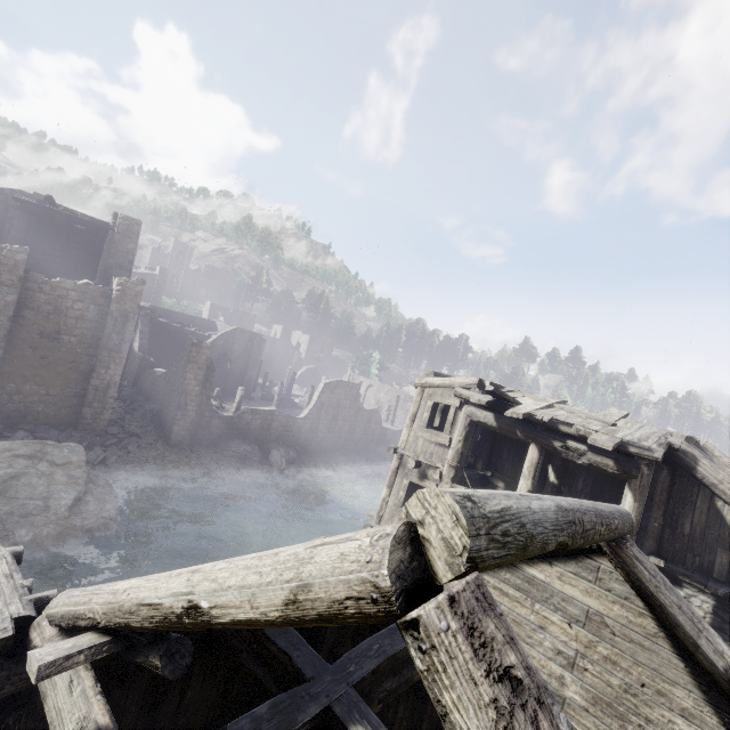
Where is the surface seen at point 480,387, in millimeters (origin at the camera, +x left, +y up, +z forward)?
(-3588, -689, 11312)

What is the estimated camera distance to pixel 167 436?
24.4 m

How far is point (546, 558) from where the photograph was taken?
544 centimetres

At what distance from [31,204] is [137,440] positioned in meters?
15.0

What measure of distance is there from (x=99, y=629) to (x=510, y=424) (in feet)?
31.3

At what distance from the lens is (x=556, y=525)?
2.70 meters

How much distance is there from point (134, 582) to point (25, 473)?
571 inches

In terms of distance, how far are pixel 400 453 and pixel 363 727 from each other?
8.96 meters

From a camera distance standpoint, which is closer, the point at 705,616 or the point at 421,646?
the point at 421,646

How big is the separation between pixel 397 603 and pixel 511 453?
39.2ft

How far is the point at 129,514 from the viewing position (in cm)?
1730

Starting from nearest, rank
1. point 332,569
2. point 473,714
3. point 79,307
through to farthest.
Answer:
point 473,714, point 332,569, point 79,307

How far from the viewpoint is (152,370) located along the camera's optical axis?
28922 millimetres

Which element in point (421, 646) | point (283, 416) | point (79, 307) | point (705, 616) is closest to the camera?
point (421, 646)

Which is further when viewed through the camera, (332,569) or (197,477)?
(197,477)

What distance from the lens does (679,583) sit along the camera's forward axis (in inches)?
352

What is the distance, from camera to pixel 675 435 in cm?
952

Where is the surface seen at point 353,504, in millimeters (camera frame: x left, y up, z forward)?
(874, -10192, 26625)

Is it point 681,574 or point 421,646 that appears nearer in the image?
point 421,646

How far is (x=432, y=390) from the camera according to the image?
41.6 feet

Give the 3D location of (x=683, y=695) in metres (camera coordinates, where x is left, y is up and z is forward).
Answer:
(-3.73, -3.86, 4.27)

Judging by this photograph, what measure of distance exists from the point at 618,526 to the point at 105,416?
960 inches

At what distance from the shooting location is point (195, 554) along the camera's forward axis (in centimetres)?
1600
